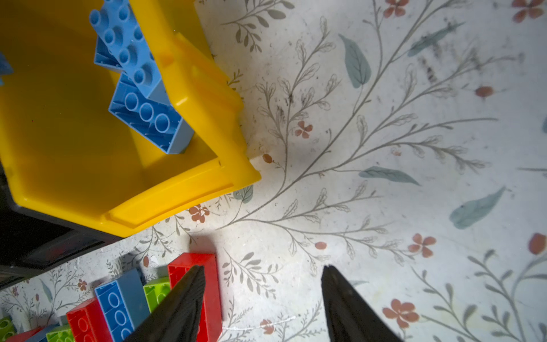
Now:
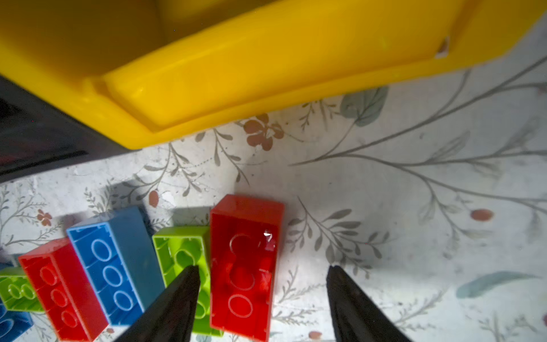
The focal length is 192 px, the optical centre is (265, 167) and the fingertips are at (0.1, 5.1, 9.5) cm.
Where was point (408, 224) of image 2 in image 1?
[285, 257]
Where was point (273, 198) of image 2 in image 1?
[210, 251]
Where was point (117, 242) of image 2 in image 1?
[122, 292]
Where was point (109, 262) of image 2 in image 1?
[118, 308]
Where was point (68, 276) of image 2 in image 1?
[94, 323]
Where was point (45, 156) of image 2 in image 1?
[84, 246]
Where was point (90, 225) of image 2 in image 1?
[107, 283]
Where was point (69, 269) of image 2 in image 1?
[95, 318]
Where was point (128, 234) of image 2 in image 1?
[130, 287]
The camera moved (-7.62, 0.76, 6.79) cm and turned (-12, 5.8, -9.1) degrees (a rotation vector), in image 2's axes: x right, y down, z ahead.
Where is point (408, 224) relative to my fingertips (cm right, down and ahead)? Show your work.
In image 1: (285, 257)
Lens distortion: small
With the camera's turn undone = (285, 257) rotated by (12, -5.8, 9.1) degrees = (254, 212)
Parallax in x = 254 − 408 = -154 px
Pixels from centre = 254 − 265 = -11 px
Depth = (focal length × move right − pixels from centre × move ahead) ÷ parallax = (192 × (-7.62) − (-11) × 6.79) ÷ (-154) = (-1463.04 − (-74.69)) ÷ (-154) = -1388.35 ÷ (-154) = 9.0 cm
Right of the camera ≈ 6.8 cm
Down from the camera ≈ 2.5 cm
Offset = (right, down, depth) − fingertips = (6.8, 2.5, 9.0) − (0.1, 5.1, 9.5) = (6.7, -2.6, -0.5) cm
Is that point where the fingertips would close? no
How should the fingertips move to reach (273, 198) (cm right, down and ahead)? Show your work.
In image 1: (210, 251)
Lens distortion: small
With the camera's turn undone = (210, 251) rotated by (12, -5.8, 9.1) degrees = (183, 198)
Parallax in x = 183 − 273 = -90 px
Pixels from centre = 183 − 265 = -82 px
Depth = (focal length × move right − pixels from centre × move ahead) ÷ parallax = (192 × (-7.62) − (-82) × 6.79) ÷ (-90) = (-1463.04 − (-556.78)) ÷ (-90) = -906.26 ÷ (-90) = 10.1 cm
Right of the camera = (x − centre x) × depth ÷ focal length = (273 − 265) × 10.1 ÷ 192 = 0.4 cm
Down from the camera = (y − centre y) × depth ÷ focal length = (198 − 167) × 10.1 ÷ 192 = 1.6 cm
Offset = (right, down, depth) − fingertips = (0.4, 1.6, 10.1) − (0.1, 5.1, 9.5) = (0.3, -3.5, 0.6) cm
Is that point where the fingertips would close? no
